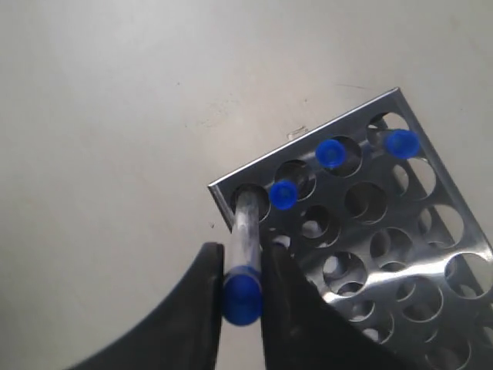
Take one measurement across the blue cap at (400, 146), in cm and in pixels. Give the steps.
Real size ~ 1.2 cm
Edge pixels: (396, 156), (408, 131)
Size in pixels = sqrt((408 - 396)**2 + (156 - 131)**2) = 28 px
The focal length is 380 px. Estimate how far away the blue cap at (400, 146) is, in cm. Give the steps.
Depth = focal length * real size / size in pixels = 380 * 1.2 / 28 = 16.3 cm
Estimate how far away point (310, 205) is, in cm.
18.9
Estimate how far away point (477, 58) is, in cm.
27.5
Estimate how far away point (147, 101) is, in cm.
28.8
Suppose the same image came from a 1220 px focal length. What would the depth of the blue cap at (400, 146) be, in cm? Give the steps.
Depth = focal length * real size / size in pixels = 1220 * 1.2 / 28 = 52.3 cm
